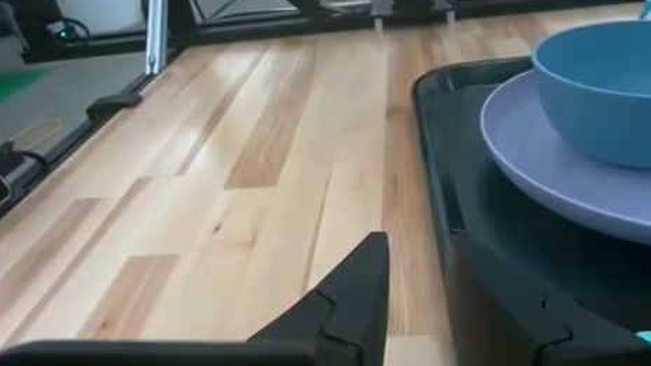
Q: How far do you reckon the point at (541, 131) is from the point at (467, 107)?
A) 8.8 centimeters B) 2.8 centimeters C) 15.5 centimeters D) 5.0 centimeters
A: A)
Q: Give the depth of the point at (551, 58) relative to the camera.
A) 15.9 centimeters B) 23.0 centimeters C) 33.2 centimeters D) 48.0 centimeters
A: C)
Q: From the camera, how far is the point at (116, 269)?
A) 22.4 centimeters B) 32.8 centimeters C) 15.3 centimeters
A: B)
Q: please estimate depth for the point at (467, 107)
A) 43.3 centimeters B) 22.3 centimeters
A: A)
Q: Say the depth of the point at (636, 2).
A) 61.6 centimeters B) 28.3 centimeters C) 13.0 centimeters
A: A)
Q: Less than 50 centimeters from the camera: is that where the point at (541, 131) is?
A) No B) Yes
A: B)
